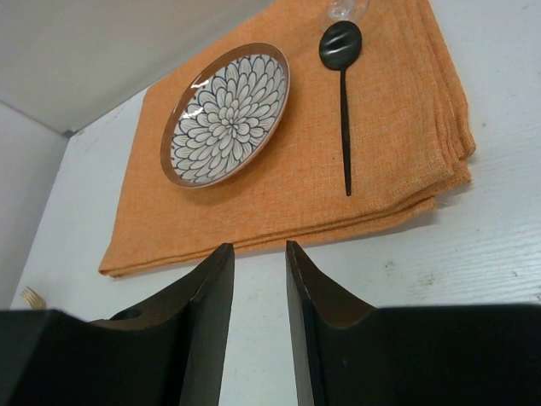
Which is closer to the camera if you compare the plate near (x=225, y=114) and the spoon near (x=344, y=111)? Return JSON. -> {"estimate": "spoon"}
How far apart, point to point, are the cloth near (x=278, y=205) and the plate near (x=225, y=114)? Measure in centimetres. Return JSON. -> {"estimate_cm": 18.0}
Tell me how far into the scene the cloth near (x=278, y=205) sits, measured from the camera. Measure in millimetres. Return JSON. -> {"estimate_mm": 333}
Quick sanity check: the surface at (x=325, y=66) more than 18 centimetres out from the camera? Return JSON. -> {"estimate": true}
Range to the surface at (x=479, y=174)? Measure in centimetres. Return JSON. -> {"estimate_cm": 25.5}
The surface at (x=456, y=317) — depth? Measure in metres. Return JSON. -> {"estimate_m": 0.032}
